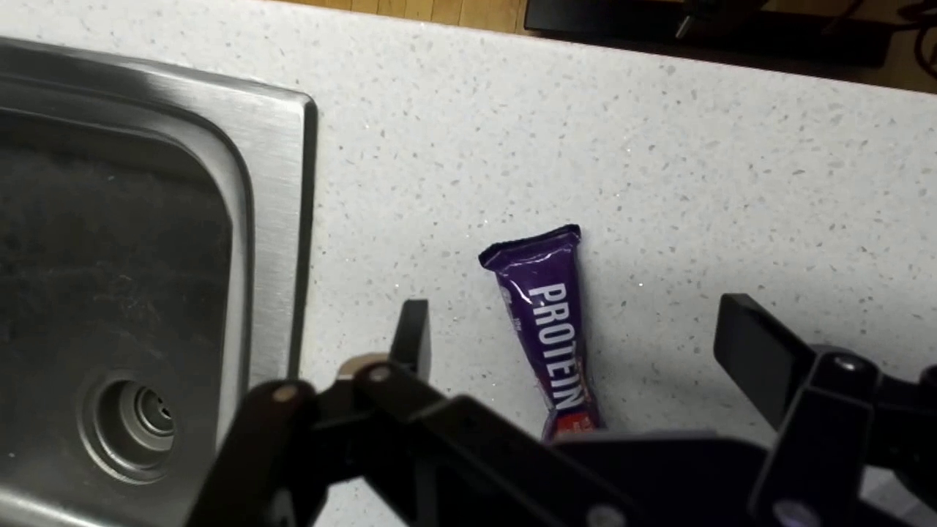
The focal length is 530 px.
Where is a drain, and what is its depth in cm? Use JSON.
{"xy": [128, 425], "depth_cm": 53.1}
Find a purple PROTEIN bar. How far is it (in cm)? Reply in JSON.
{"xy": [531, 262], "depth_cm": 24.9}
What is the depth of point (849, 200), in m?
0.24
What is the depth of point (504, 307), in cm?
27.5
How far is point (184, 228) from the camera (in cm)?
44.9
